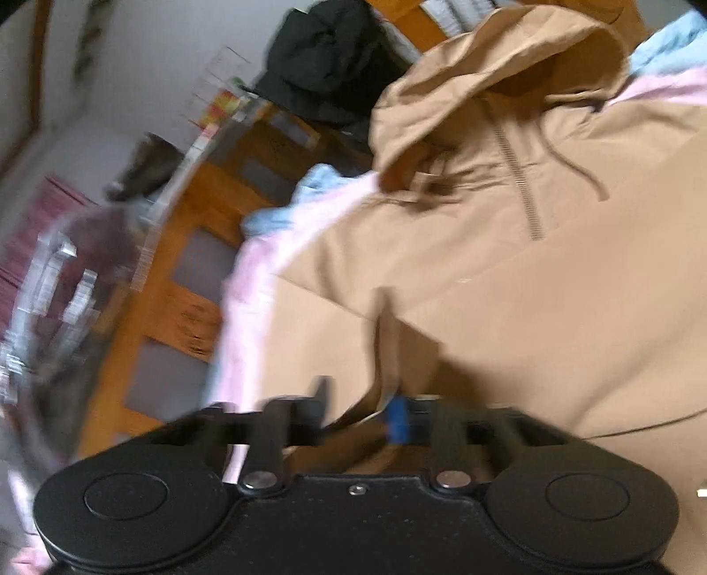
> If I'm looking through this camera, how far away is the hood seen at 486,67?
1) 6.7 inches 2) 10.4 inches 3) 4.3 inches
2
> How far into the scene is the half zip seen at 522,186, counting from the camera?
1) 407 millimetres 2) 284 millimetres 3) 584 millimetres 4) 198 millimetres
2
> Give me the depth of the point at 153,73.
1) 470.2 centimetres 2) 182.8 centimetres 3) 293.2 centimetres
2
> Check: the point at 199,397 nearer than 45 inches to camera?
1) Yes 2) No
1
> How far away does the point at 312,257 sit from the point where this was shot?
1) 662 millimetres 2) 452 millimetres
2
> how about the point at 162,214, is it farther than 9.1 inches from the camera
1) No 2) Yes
2
